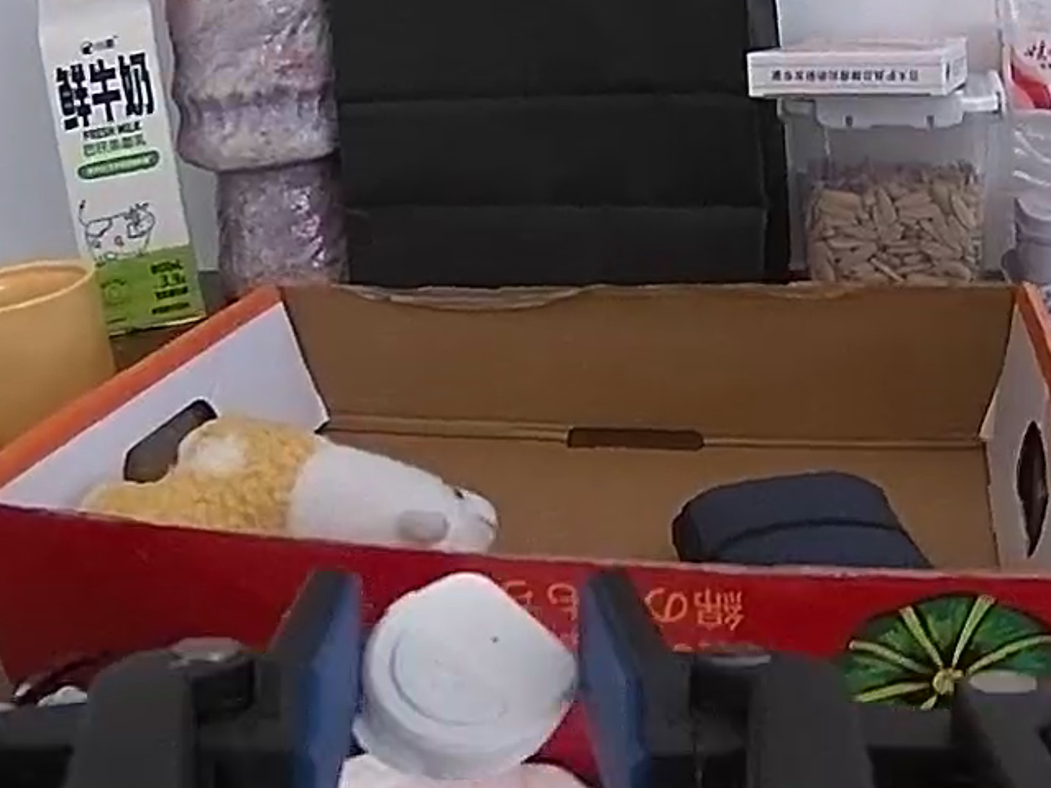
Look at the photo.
Prompt: If you read the photo like a line of English text, does the yellow-and-white plush toy come before or after the middle?
Options: after | before
Response: before

Prompt: Which side of centre, left or right, is the only one the yellow-and-white plush toy is present in?
Options: left | right
Response: left

